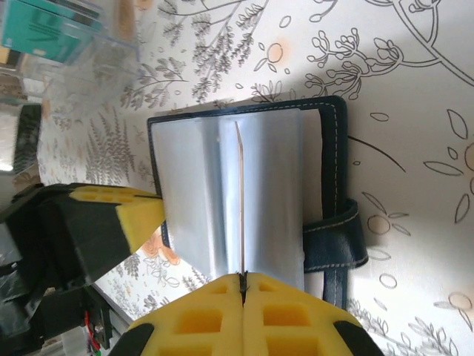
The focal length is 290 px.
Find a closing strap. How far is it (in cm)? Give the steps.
Position in the image: (335, 248)
Opposite edges: (305, 262), (366, 249)
Span in pixels = √((366 − 305)² + (262 − 249)²) = 62 px
Real span ≈ 2.6 cm
Depth = focal length × real span ÷ span in pixels = 290 × 2.6 ÷ 62 = 12.2 cm
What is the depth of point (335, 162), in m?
0.117
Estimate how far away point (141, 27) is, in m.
0.223
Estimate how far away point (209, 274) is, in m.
0.176
